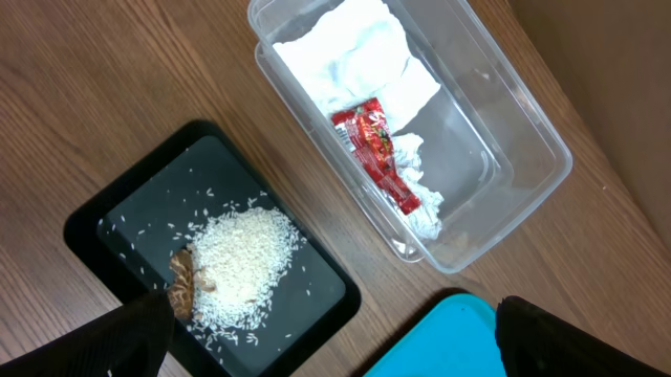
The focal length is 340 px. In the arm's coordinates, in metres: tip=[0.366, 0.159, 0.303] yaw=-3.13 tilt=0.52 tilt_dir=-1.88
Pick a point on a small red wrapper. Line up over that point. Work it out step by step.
Small red wrapper: at (362, 127)
Going straight down, the gripper lands at: (288, 228)
Error right in the picture ≈ 0.078 m
Error up in the picture ≈ 0.114 m
Picture right, in the arm's axes = (cos(yaw), sin(yaw)) = (cos(-3.13), sin(-3.13)) = (-1.000, -0.012)
Picture up, in the arm's axes = (-sin(yaw), cos(yaw)) = (0.012, -1.000)
Move = error right × picture right + error up × picture up = 0.078 × (-1.000, -0.012) + 0.114 × (0.012, -1.000) = (-0.077, -0.115) m
Goal = tip + move = (0.366, 0.159) + (-0.077, -0.115) = (0.289, 0.044) m
Length of the move = √((-0.077)² + (-0.115)²) = 0.138 m
Lined up already (within 0.02 m)? 0.138 ≥ 0.02, so no
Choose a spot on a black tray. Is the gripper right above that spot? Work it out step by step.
Black tray: at (157, 195)
Going straight down, the gripper lands at: (288, 228)
Error right in the picture ≈ -0.144 m
Error up in the picture ≈ 0.036 m
Picture right, in the arm's axes = (cos(yaw), sin(yaw)) = (cos(-3.13), sin(-3.13)) = (-1.000, -0.012)
Picture up, in the arm's axes = (-sin(yaw), cos(yaw)) = (0.012, -1.000)
Move = error right × picture right + error up × picture up = -0.144 × (-1.000, -0.012) + 0.036 × (0.012, -1.000) = (0.144, -0.034) m
Goal = tip + move = (0.366, 0.159) + (0.144, -0.034) = (0.510, 0.125) m
Length of the move = √(0.144² + (-0.034)²) = 0.148 m
Lined up (within 0.02 m)? 0.148 ≥ 0.02, so no
